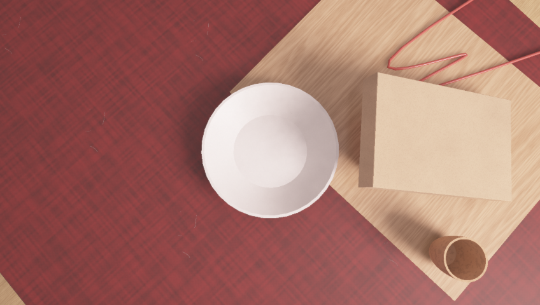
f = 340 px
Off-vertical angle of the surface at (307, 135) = 64°
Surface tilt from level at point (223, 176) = 34°
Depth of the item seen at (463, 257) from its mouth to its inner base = 46 mm
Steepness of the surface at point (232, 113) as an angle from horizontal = 34°
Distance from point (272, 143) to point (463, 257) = 256 mm
